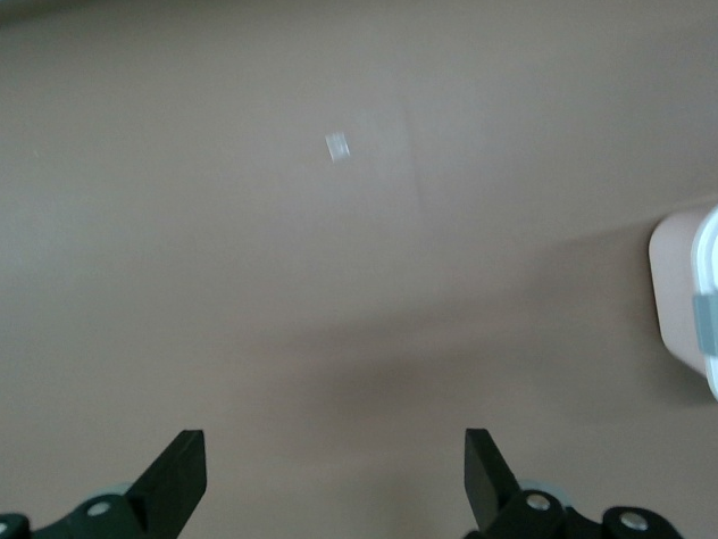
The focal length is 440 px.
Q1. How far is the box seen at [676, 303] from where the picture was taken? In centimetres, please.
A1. 50.5 cm

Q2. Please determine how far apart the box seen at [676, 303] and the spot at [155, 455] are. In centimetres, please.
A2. 73.5 cm

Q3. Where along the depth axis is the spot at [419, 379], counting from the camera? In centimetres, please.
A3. 60.7 cm

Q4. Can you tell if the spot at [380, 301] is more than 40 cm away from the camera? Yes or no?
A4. yes

